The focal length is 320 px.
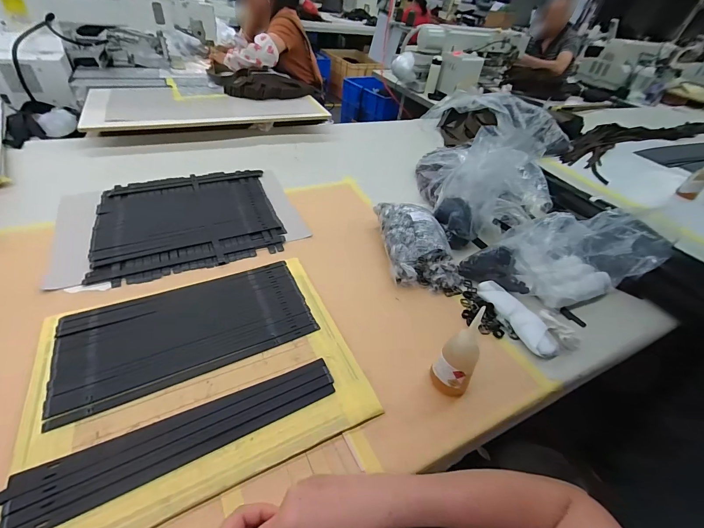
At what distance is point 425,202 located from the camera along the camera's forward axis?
1.021 meters

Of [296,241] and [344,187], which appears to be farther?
[344,187]

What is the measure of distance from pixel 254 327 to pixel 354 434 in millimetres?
261

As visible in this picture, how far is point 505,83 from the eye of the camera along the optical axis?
2198 mm

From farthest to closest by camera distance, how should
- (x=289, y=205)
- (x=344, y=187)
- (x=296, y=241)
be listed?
(x=344, y=187), (x=289, y=205), (x=296, y=241)

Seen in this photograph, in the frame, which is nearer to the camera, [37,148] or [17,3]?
[37,148]

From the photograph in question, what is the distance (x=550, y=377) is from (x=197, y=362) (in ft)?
2.099

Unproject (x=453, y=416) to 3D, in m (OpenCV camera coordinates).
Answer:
(0.166, 0.249, 0.521)

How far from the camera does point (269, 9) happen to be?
1.670 meters

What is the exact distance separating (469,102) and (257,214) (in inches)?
49.46

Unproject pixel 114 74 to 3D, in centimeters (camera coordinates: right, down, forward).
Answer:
(-101.1, -80.7, 135.6)

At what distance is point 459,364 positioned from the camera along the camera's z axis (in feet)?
1.657

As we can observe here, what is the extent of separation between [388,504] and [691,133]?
192.1cm

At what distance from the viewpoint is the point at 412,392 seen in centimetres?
55.7

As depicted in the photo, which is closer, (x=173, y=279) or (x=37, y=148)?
(x=173, y=279)

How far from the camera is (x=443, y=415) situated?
51.8cm

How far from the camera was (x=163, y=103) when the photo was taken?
48.22 inches

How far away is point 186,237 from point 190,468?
1.638 feet

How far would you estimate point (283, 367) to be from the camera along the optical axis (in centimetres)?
53.4

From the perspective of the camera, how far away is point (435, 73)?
7.305ft

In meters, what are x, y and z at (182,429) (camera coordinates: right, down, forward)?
(-0.240, 0.234, 0.452)

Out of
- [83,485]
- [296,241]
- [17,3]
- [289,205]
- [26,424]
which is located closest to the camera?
[83,485]

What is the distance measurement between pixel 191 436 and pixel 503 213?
2.809 feet
